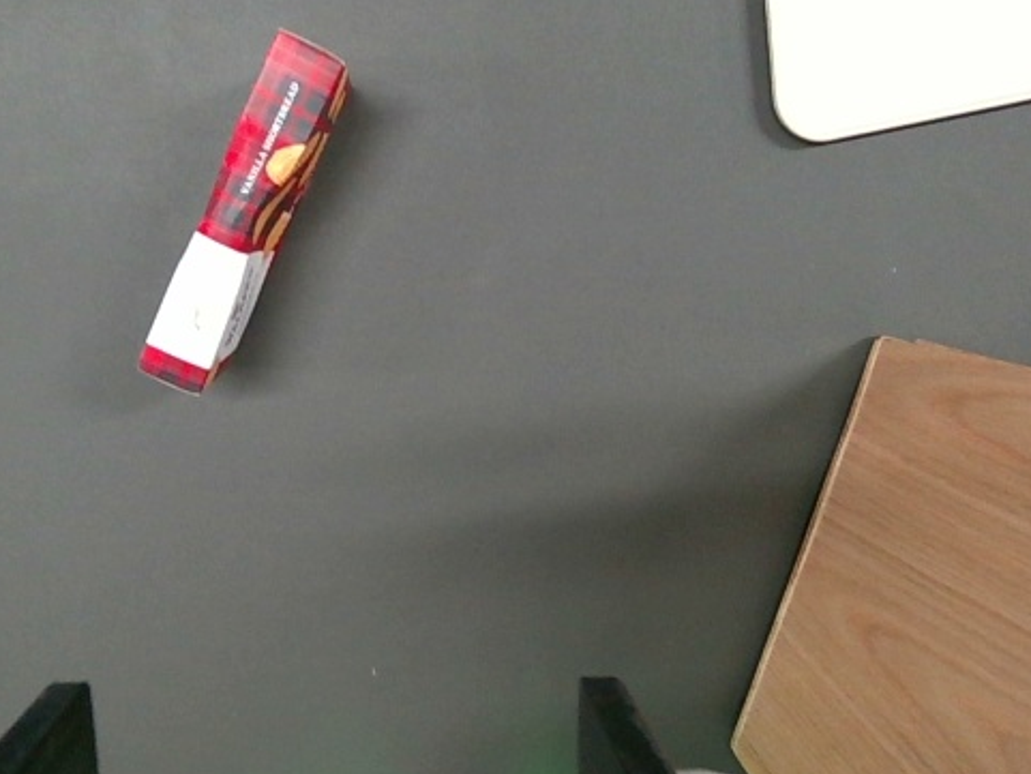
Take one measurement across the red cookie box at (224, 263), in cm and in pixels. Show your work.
True span: about 21.2 cm
Edge pixels: (171, 385), (319, 47)
Span in the image = sqrt((319 - 171)^2 + (385 - 47)^2) = 369 px
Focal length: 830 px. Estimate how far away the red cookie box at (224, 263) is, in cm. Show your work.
Depth = focal length * true span / span in the image = 830 * 21.2 / 369 = 47.7 cm
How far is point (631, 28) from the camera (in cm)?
54.7
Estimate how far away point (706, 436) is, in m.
0.620
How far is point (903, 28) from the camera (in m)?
0.546
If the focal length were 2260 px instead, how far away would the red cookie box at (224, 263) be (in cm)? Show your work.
Depth = focal length * true span / span in the image = 2260 * 21.2 / 369 = 129.8 cm
